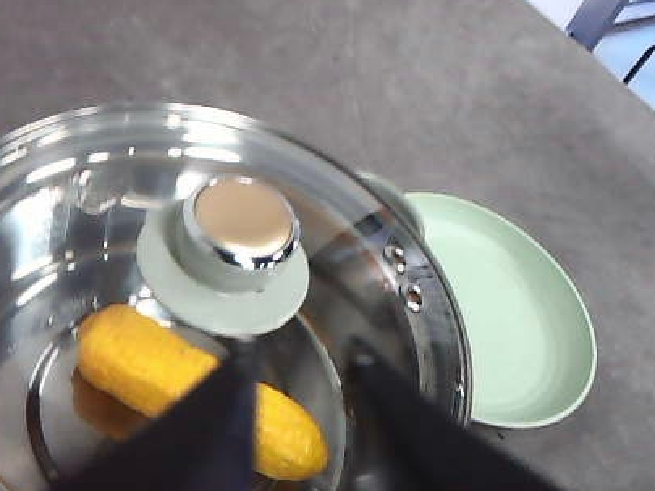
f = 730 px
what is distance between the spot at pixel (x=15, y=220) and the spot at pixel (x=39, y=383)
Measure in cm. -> 8.6 centimeters
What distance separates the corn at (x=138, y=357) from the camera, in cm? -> Roughly 35.0 centimeters.
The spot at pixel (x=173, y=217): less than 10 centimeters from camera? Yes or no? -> No
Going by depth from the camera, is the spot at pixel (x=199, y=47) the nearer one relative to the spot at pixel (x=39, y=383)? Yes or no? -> No
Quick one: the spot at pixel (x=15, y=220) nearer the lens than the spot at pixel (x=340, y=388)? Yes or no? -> Yes
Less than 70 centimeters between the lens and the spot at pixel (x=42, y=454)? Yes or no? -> Yes
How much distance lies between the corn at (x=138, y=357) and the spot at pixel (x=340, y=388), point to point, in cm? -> Just about 12.1 centimeters.
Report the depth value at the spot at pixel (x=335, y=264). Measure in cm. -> The camera is 40.2 centimeters from the spot at pixel (x=335, y=264).
